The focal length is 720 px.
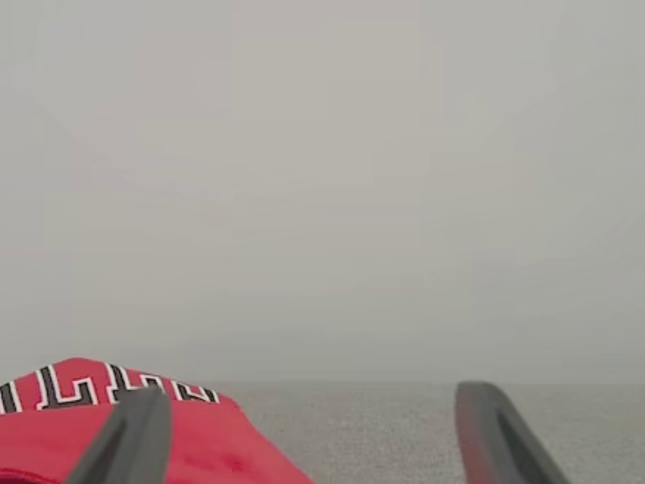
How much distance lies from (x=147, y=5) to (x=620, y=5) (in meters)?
0.388

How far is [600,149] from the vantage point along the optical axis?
657mm

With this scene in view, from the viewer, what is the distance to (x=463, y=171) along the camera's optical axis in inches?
26.07

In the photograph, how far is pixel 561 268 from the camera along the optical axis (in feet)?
2.297

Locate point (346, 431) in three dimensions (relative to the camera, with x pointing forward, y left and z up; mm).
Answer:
(413, -13, -110)

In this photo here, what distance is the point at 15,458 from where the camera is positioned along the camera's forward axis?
0.936 feet

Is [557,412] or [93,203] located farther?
[93,203]

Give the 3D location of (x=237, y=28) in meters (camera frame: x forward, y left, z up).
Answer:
(0.607, 0.071, 0.175)

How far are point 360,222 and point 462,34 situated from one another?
187 millimetres

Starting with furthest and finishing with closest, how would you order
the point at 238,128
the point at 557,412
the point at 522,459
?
the point at 238,128
the point at 557,412
the point at 522,459

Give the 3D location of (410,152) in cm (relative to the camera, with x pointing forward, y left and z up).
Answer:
(65.5, -7.7, 7.9)

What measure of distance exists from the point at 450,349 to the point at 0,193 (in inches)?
17.93

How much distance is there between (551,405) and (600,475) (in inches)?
2.88

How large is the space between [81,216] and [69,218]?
0.038 feet

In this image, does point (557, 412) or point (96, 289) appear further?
point (96, 289)

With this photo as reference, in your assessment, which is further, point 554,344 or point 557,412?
point 554,344

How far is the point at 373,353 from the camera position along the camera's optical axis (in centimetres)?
73.0

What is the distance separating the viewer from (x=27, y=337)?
720 millimetres

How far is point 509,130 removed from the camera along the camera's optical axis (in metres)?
0.649

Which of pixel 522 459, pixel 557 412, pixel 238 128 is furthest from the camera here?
pixel 238 128

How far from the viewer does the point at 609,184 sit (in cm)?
66.9

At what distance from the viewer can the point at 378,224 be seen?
0.680 meters

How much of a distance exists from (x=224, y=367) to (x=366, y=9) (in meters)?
0.369
